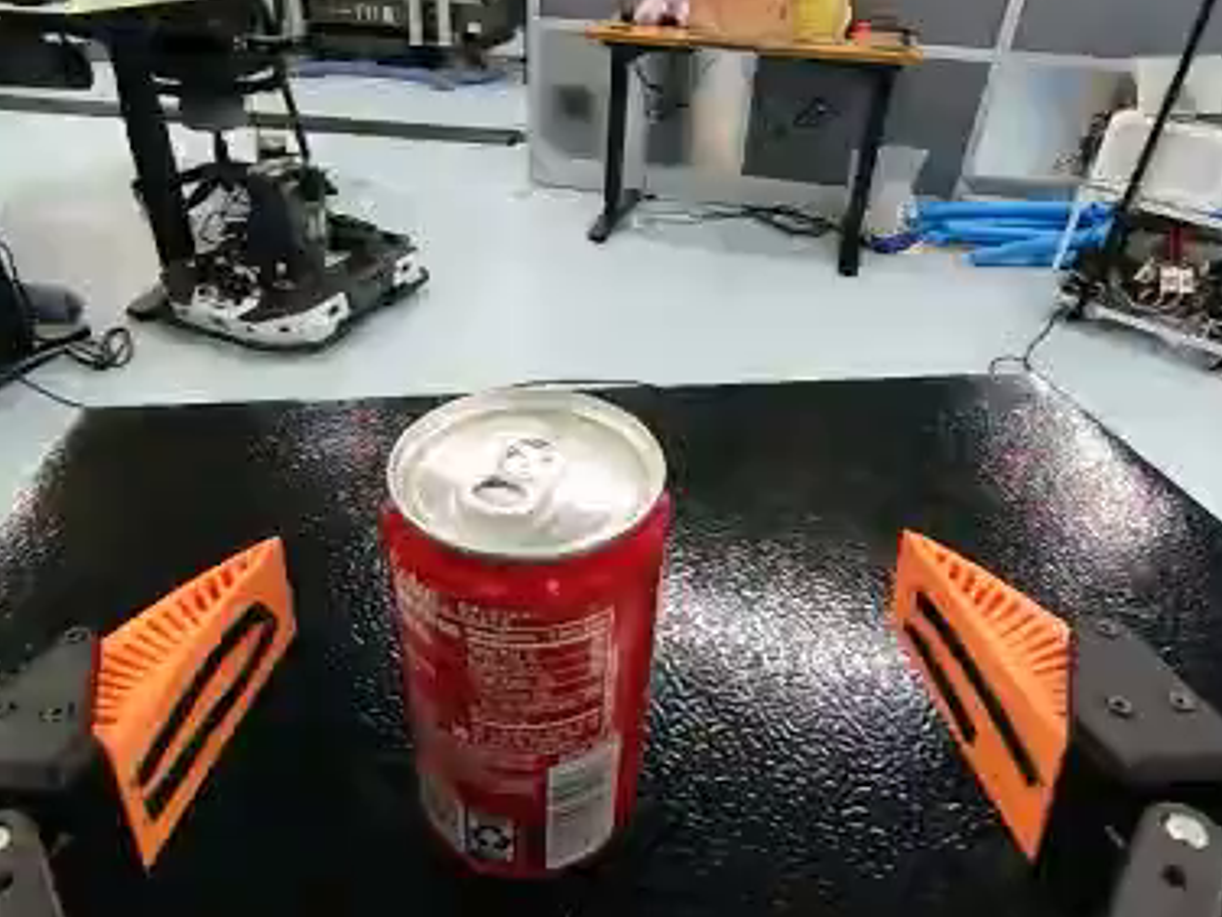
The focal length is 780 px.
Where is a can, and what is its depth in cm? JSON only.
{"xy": [531, 668], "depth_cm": 14.4}
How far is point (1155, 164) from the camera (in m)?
2.149
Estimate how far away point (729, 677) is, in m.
0.235
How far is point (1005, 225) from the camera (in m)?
2.834
